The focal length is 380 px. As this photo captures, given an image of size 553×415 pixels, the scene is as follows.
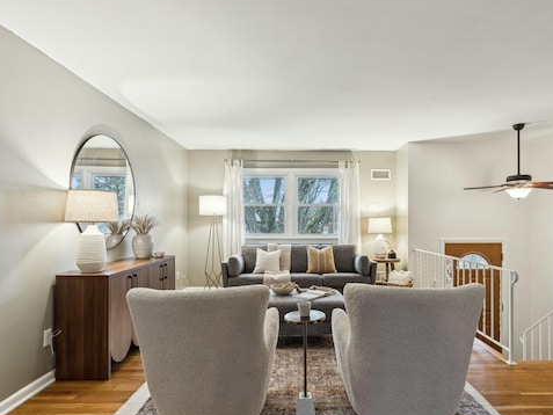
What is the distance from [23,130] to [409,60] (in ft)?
9.24

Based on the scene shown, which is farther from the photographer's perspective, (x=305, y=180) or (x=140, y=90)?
(x=305, y=180)

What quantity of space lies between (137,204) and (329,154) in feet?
10.9

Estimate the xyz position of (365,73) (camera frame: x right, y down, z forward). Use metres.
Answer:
(0.74, -1.10, 3.10)

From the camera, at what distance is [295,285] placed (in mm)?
3972

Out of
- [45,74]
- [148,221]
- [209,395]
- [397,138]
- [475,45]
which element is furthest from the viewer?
[397,138]

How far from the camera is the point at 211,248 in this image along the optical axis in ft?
21.6

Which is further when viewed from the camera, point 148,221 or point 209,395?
point 148,221

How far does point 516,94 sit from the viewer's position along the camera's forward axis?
11.5 ft

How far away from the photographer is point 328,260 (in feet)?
18.0

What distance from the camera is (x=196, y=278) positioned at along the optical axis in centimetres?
658

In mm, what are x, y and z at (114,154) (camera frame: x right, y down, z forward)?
(-1633, -534, 4030)

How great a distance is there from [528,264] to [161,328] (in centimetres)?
577

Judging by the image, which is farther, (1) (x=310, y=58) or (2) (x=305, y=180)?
(2) (x=305, y=180)

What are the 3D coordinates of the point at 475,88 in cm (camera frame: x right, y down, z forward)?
(183, -109, 338)

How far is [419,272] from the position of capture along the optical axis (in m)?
5.73

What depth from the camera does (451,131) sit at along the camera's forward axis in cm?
506

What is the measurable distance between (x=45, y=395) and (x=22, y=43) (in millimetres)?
2457

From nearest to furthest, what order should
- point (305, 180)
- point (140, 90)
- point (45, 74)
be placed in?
point (45, 74) → point (140, 90) → point (305, 180)

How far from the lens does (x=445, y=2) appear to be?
6.75ft

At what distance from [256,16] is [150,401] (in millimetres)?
2587

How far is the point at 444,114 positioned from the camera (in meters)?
4.23

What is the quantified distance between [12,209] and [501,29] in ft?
11.1
